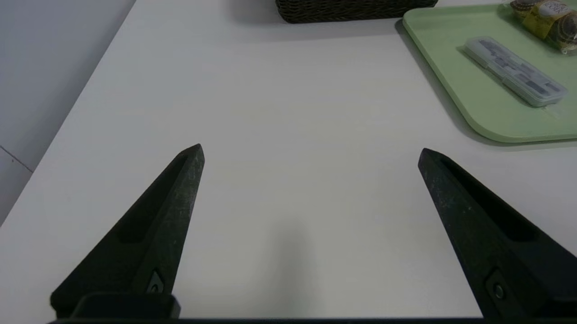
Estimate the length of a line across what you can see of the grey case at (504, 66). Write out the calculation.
True size ≈ 12.2 cm
Endpoints: (466, 41), (557, 102)
Size in pixels = √((557 - 466)² + (102 - 41)²) = 110 px
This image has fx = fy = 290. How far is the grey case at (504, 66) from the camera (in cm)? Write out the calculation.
Distance from the camera = focal length · true size / size in pixels = 290 · 12.2 / 110 = 32.2 cm
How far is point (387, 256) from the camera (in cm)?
20.9
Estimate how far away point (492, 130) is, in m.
0.268
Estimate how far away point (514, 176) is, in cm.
24.9
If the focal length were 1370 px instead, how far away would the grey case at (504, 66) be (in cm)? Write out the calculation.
Distance from the camera = focal length · true size / size in pixels = 1370 · 12.2 / 110 = 151.9 cm
